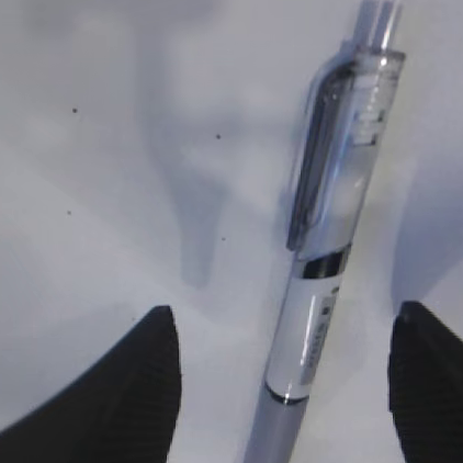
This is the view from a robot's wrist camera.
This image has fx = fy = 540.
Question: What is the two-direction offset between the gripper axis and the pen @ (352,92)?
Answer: right by 0.015 meters; up by 0.049 meters

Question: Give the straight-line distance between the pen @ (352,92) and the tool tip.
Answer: 0.052 meters

